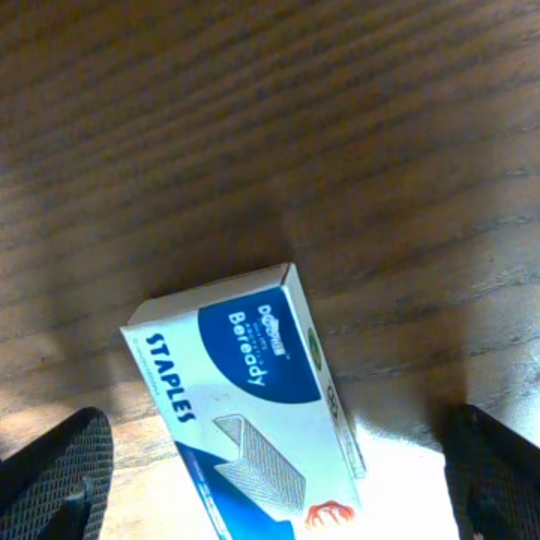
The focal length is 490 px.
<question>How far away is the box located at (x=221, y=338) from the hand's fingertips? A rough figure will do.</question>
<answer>0.03 m.</answer>
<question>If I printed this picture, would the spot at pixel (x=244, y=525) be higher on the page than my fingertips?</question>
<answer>No.</answer>
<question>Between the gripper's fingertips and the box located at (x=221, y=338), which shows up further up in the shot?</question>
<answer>The box located at (x=221, y=338).</answer>
